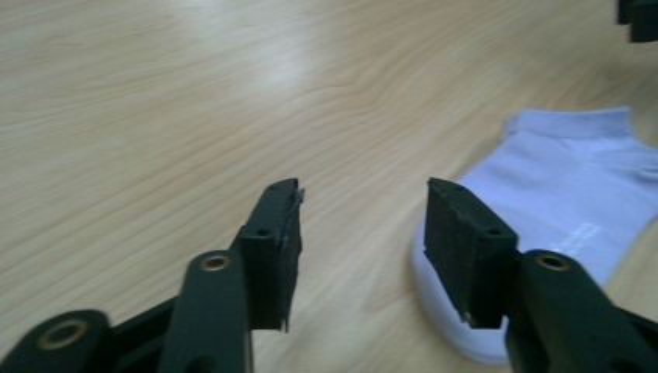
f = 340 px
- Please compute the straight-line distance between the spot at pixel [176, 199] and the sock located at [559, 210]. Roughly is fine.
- Best guess: 21 cm.
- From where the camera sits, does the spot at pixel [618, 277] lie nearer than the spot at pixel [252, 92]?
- yes
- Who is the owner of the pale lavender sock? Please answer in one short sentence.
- The owner of the sock cannot be determined from the photo.
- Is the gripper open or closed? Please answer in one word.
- Open
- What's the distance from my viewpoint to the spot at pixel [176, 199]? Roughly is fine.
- It's about 18 cm away.
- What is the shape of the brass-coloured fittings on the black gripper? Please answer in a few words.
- Round, like rings
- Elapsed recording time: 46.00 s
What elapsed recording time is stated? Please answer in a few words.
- 46.00 s
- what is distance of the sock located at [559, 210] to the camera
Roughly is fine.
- Roughly 18 cm from the viewpoint.
